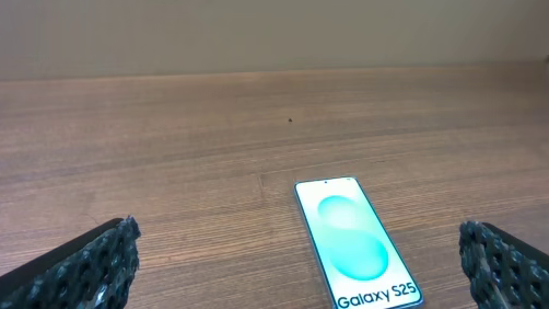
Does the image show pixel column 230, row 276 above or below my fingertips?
below
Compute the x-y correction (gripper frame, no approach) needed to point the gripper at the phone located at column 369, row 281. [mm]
50 mm to the right and 167 mm down
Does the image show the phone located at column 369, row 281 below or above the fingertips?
below
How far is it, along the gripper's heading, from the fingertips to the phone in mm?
about 119 mm
